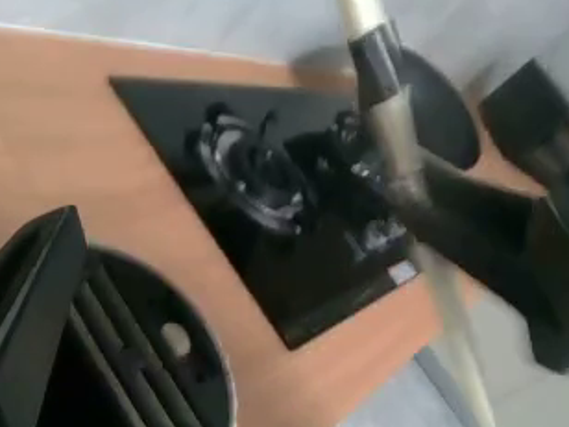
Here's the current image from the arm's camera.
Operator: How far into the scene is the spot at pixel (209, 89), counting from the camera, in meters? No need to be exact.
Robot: 0.80 meters
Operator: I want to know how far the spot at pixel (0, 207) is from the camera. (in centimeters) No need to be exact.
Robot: 51 centimeters
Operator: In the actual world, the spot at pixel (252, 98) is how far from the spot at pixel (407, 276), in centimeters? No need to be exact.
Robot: 34 centimeters
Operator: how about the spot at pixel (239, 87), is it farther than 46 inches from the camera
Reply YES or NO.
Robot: NO
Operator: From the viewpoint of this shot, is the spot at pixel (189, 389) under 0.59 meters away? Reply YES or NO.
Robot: YES
